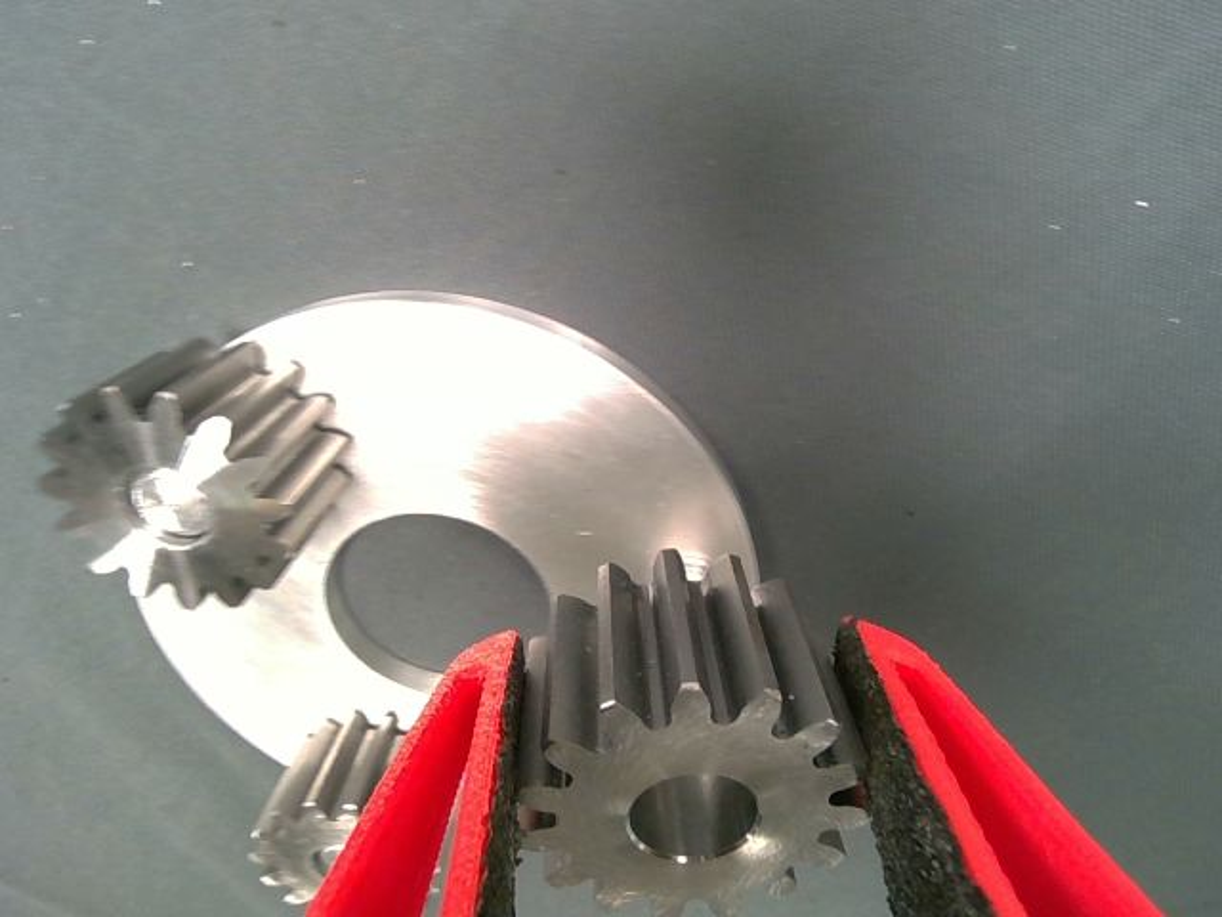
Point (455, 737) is eight centimetres above the table.
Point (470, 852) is nine centimetres above the table.
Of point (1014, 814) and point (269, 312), point (269, 312) is lower.
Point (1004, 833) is nine centimetres above the table.
